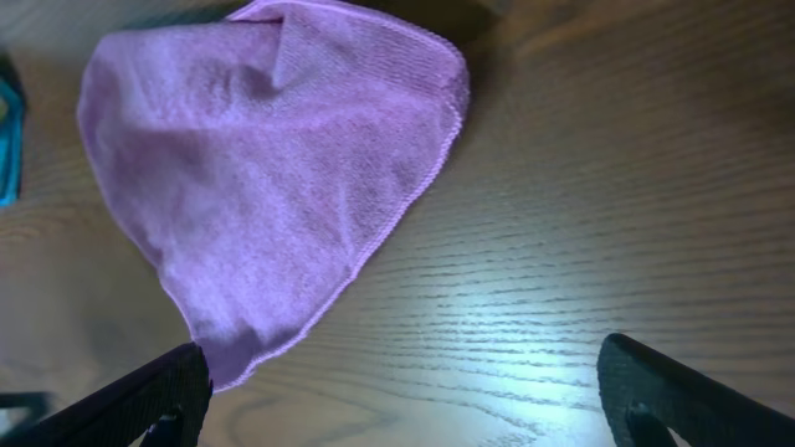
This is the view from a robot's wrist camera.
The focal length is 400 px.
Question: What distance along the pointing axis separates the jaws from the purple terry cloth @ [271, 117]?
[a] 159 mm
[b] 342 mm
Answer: [a] 159 mm

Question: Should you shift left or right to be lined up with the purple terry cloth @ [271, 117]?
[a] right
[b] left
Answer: [b] left

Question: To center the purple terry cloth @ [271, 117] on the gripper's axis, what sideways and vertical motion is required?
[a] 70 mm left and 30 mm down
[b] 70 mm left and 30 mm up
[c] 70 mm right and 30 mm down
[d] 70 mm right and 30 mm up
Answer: [b] 70 mm left and 30 mm up

